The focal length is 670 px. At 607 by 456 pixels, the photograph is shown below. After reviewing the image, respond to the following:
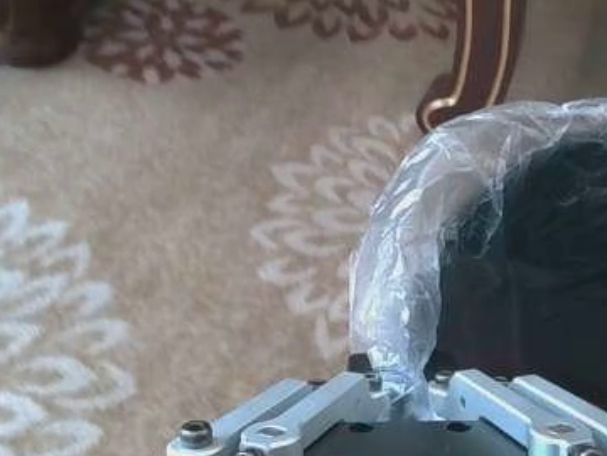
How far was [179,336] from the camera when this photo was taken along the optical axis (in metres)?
0.58

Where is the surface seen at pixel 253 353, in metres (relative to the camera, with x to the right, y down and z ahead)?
(-0.041, 0.106, 0.572)

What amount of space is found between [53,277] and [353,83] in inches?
17.63

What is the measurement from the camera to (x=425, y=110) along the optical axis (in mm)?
775

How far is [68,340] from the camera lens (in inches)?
22.39

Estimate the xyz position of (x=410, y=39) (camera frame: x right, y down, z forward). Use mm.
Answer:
(157, -275, 952)

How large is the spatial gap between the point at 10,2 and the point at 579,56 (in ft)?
2.51

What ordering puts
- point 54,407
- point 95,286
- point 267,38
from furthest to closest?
point 267,38, point 95,286, point 54,407

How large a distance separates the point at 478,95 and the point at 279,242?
0.931 feet

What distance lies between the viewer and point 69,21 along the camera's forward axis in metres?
0.82

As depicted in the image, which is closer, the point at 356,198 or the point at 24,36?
the point at 356,198

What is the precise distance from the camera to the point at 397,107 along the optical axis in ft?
2.74

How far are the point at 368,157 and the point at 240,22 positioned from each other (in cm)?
32.2

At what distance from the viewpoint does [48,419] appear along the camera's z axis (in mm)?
520

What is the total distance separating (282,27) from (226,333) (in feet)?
1.72

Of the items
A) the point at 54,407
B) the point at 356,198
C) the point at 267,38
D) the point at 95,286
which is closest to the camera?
the point at 54,407

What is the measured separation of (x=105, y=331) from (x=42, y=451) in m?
0.11

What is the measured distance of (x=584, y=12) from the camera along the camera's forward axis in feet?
3.50

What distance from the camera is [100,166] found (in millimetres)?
719

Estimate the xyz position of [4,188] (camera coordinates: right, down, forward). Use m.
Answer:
(-0.296, -0.040, 0.684)

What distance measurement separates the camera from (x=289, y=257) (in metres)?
0.65

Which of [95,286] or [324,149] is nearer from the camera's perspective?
[95,286]
